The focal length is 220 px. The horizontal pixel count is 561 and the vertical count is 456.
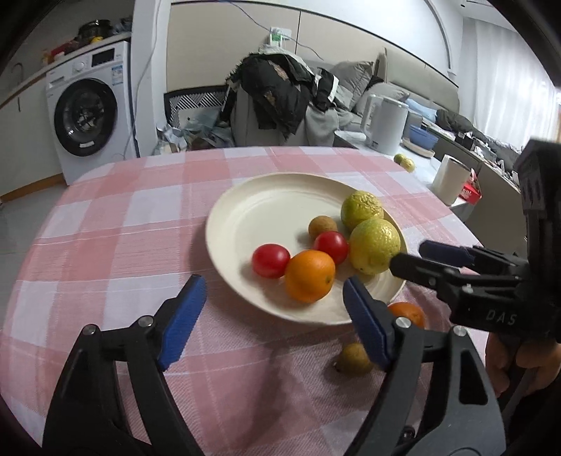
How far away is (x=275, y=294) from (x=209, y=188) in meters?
0.21

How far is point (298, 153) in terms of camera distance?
1.553 feet

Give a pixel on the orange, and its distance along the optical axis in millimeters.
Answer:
[309,275], 173 millimeters

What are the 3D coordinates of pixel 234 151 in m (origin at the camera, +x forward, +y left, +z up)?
(0.447, 0.088, 0.149)

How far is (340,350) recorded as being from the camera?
16.1cm

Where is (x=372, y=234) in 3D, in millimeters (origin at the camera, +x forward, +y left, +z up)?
(204, -100, -15)

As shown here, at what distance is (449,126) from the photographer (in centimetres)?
163.4

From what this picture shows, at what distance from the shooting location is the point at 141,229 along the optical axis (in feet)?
0.81

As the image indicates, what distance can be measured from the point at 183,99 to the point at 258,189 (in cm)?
207.2

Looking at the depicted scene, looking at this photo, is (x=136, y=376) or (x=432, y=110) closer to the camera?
(x=136, y=376)

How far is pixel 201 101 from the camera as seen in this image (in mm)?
1848

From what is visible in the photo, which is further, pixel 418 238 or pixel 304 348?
pixel 418 238

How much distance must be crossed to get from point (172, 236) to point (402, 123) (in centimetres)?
105.0

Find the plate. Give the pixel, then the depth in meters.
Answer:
[245, 224], 0.265 meters

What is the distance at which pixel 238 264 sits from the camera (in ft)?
0.72

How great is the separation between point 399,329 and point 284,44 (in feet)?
8.14

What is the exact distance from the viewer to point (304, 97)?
1.21m

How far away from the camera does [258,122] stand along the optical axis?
122.6 centimetres

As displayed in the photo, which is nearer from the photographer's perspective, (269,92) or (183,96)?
(269,92)
